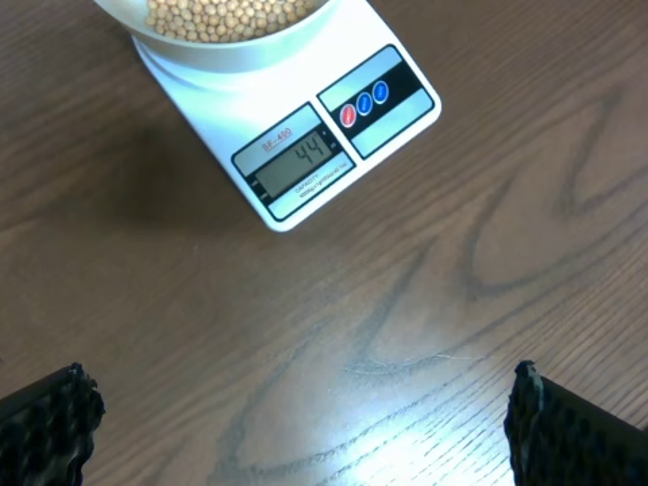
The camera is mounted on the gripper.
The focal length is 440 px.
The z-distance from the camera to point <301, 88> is 30 centimetres.
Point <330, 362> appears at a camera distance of 30 centimetres.
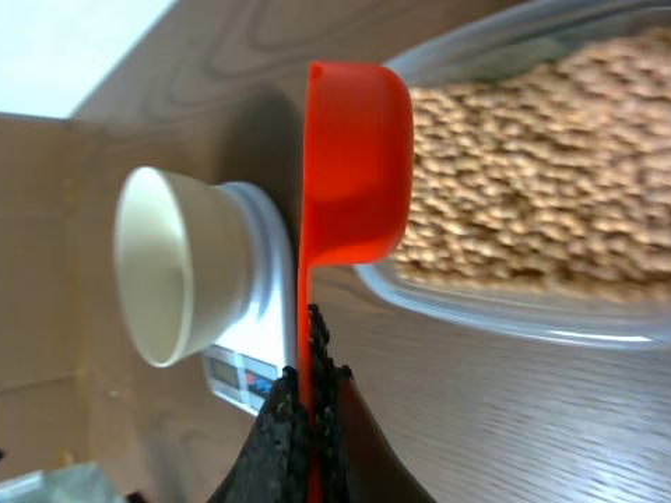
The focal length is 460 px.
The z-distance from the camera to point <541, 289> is 18 centimetres.
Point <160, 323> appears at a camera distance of 42 centimetres.
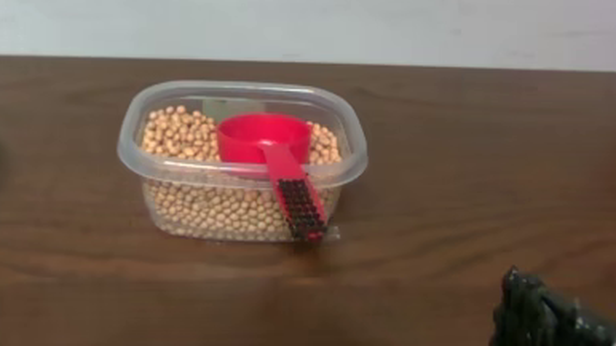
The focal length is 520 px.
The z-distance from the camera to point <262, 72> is 58 centimetres.
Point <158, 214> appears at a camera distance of 33 centimetres.
